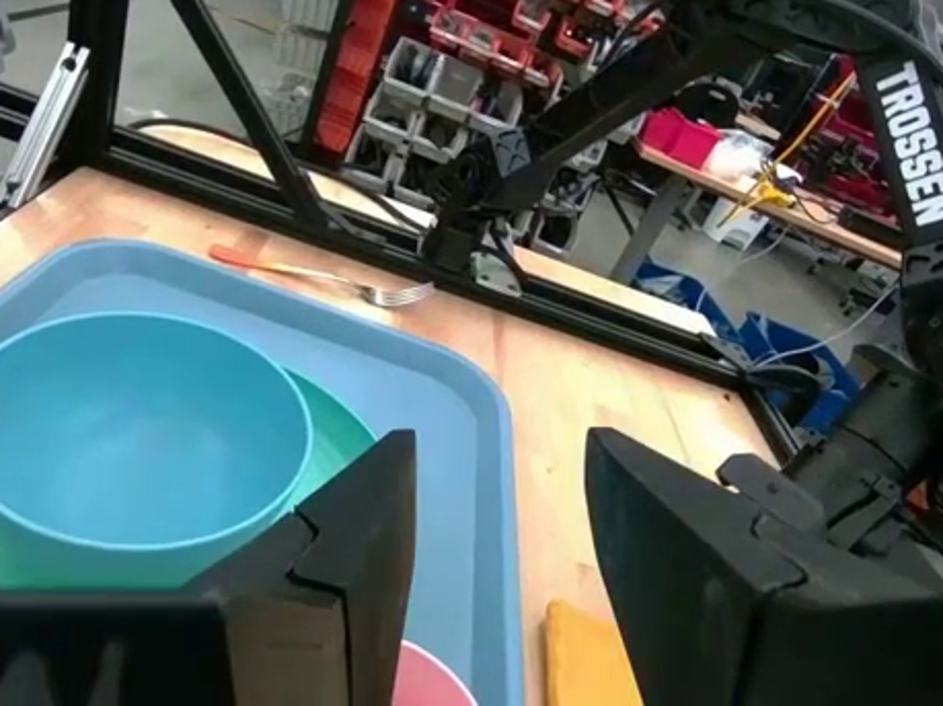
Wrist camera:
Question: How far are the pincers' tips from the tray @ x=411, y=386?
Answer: roughly 41.9 centimetres

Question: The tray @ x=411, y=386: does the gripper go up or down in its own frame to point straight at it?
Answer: down

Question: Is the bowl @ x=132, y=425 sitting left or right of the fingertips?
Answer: left

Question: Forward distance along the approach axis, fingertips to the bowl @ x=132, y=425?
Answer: roughly 19.9 centimetres

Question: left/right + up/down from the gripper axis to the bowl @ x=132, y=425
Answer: left: 16.2 centimetres, down: 10.0 centimetres

